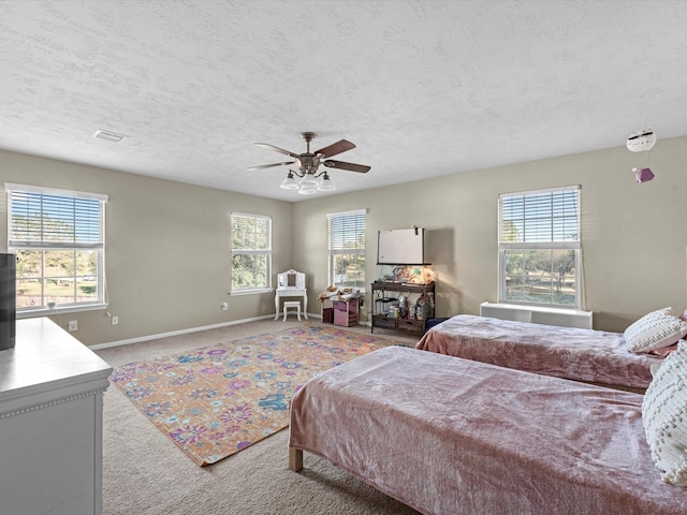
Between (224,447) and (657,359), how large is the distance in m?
3.25

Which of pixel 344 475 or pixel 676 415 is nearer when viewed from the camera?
pixel 676 415

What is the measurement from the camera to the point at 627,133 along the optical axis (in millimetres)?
3473

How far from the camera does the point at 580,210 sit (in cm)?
419

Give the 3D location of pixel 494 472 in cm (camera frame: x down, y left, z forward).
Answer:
(87, -61, 135)

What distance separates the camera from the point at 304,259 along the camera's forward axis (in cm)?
737

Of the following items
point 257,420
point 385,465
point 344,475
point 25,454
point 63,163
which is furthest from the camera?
point 63,163

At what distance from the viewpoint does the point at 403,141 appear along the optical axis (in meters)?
3.71

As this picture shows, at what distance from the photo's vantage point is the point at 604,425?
155cm

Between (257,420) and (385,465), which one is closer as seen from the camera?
(385,465)

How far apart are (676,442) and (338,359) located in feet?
11.0

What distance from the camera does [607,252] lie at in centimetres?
400

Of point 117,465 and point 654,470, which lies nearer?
point 654,470

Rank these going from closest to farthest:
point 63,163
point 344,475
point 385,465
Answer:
point 385,465
point 344,475
point 63,163

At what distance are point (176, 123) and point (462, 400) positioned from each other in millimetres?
3370

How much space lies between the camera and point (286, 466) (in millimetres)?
2154

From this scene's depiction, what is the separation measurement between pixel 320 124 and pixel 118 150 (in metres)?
2.59

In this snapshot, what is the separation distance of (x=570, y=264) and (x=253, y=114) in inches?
165

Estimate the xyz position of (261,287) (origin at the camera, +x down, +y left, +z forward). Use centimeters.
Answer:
(62, 173, 699)

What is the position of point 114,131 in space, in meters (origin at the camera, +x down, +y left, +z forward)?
(-1.28, 2.33, 3.36)

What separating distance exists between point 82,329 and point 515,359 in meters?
5.40

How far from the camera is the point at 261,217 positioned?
6887 mm

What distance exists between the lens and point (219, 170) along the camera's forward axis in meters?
4.86
